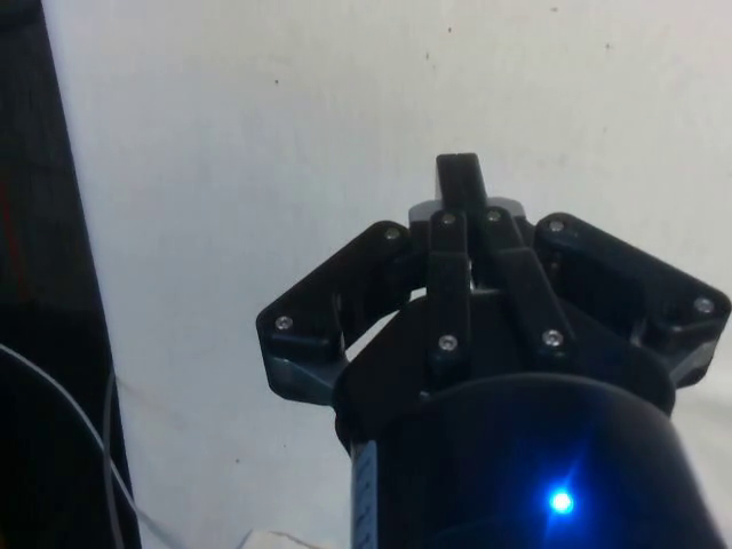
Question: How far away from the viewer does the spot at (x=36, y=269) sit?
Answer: about 1.597 meters

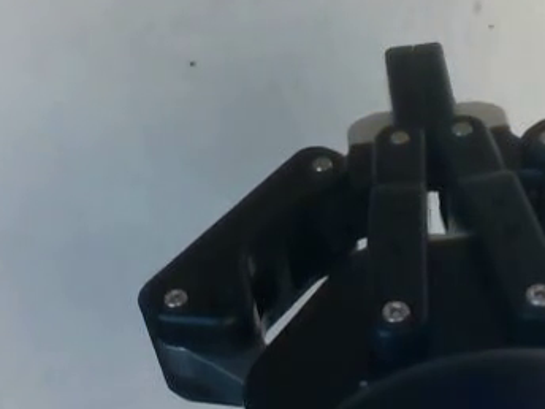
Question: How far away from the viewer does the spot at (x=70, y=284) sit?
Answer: about 0.486 meters

